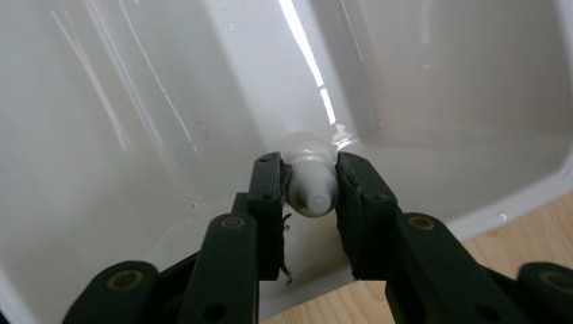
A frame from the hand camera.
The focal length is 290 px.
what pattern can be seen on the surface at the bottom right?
light wood grain
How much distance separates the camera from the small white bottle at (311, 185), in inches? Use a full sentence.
Seen from the camera, the small white bottle at (311, 185) lies at a depth of 4 inches.
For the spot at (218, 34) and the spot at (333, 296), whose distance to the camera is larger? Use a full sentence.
As for the spot at (218, 34) and the spot at (333, 296), the farther away is the spot at (333, 296).
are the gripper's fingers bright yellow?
no, they're black
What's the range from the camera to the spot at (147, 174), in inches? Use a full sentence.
The camera is separated from the spot at (147, 174) by 8 inches.
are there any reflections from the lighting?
yes, bright streaks on the shiny white plastic
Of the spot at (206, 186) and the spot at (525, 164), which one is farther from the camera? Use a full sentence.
Between the spot at (525, 164) and the spot at (206, 186), the one lying at greater depth is the spot at (206, 186).
